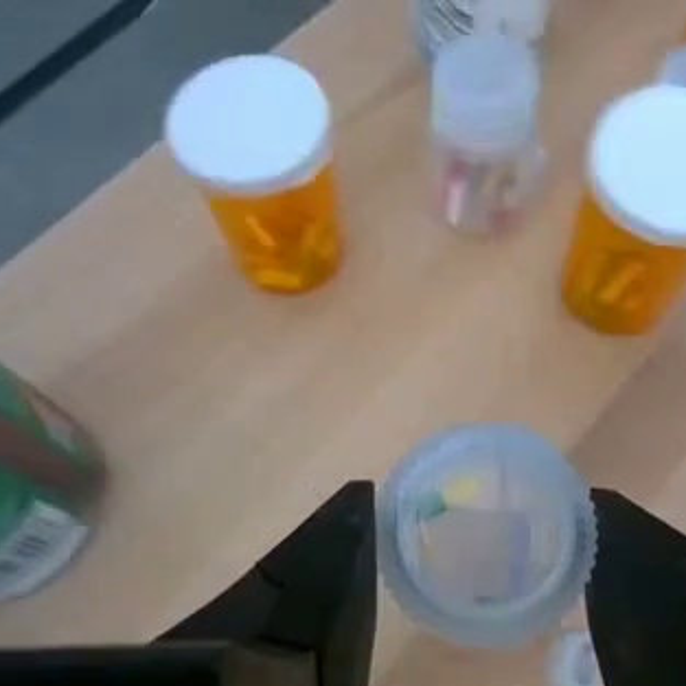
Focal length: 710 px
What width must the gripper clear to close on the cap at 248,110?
2 inches
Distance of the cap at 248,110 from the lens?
8 inches
